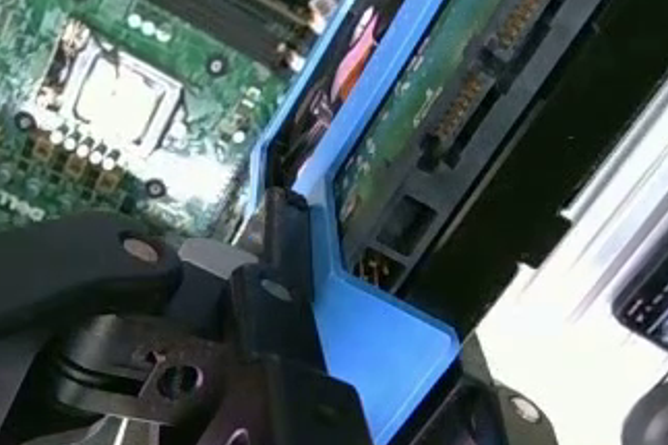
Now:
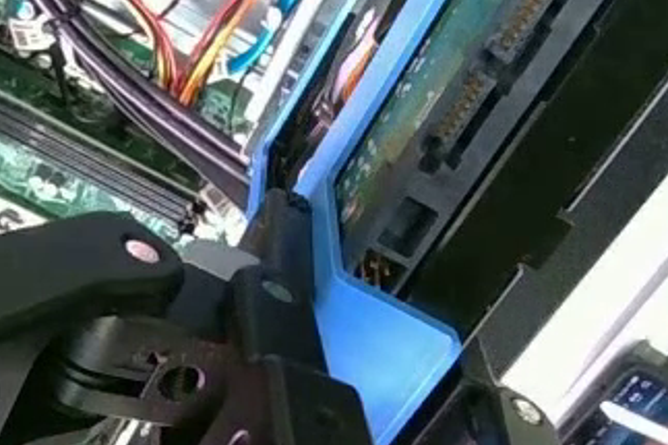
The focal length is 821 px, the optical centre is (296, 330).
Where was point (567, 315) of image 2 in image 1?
[637, 168]
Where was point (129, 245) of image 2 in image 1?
on the gripper
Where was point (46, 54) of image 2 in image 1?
out of view
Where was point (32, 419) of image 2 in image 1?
on the gripper
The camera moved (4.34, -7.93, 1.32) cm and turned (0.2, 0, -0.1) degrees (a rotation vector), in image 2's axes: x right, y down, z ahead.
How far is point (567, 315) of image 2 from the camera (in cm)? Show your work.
Same point in image 1: (637, 168)
Lens distortion: small
With the camera's turn undone = (637, 168) rotated by (-0.2, 0, 0.1) degrees = (637, 172)
Disparity in y = 172 - 315 = -143 px
Pixels from centre = 172 - 330 = -158 px
Depth = (focal length · move down - pixels from centre · move ahead) / disparity = (821 · (-7.93) - (-158) · 1.32) / (-143) = (-6510.53 - (-208.56)) / (-143) = -6301.97 / (-143) = 44.1 cm
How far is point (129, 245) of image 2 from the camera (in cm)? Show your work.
Same point in image 1: it moves with the camera, so can't triangulate
Estimated depth ≈ 10.8 cm
